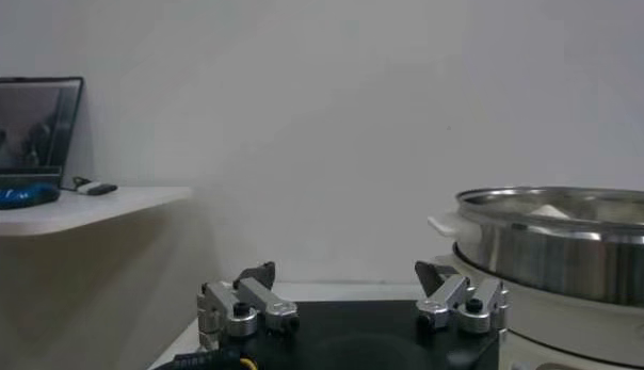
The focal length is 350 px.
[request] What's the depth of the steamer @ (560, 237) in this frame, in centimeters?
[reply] 31.6 cm
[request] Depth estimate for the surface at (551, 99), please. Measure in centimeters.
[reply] 67.4 cm
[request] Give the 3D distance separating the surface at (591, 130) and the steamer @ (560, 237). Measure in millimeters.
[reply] 495 mm
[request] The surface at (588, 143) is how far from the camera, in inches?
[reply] 26.6 in
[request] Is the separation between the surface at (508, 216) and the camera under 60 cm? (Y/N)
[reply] Y
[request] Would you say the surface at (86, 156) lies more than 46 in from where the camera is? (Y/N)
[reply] N
